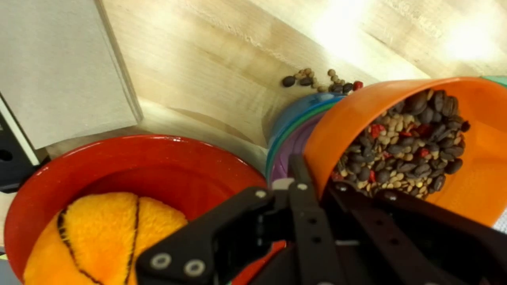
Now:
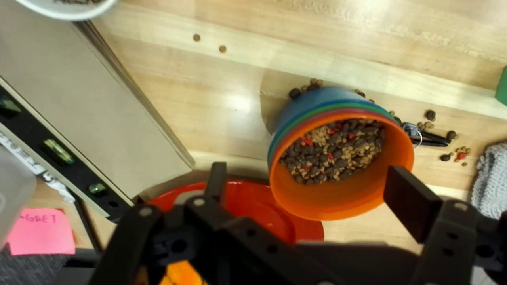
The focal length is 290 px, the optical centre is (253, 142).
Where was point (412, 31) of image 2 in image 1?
[411, 12]
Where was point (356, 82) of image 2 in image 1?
[350, 56]
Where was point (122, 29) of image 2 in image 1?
out of view
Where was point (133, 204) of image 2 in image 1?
[36, 160]
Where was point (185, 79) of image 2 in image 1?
out of view
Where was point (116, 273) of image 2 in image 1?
on the gripper
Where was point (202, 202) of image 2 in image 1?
on the gripper
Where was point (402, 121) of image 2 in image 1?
hidden
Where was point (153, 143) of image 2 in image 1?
[93, 70]
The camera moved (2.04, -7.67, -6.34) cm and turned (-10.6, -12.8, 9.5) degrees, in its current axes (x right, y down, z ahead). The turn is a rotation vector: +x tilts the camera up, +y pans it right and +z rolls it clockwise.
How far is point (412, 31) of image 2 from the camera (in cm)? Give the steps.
Match in image 1: (411, 12)
Lens distortion: small
Corrected for the turn = (411, 12) rotated by (10.6, 12.8, -9.5) degrees = (500, -131)
Disparity in y = -131 - 31 = -162 px
Pixels from centre = -131 - 142 = -273 px
Depth = (focal length * move down - pixels from centre * move ahead) / disparity = (290 * (-7.67) - (-273) * (-6.34)) / (-162) = (-2224.3 - 1730.82) / (-162) = -3955.12 / (-162) = 24.4 cm
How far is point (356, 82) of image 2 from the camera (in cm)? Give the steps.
Match in image 1: (350, 56)
Lens distortion: small
Corrected for the turn = (350, 56) rotated by (10.6, 12.8, -9.5) degrees = (417, -45)
Disparity in y = -45 - 82 = -127 px
Pixels from centre = -45 - 142 = -187 px
Depth = (focal length * move down - pixels from centre * move ahead) / disparity = (290 * (-7.67) - (-187) * (-6.34)) / (-127) = (-2224.3 - 1185.58) / (-127) = -3409.88 / (-127) = 26.8 cm
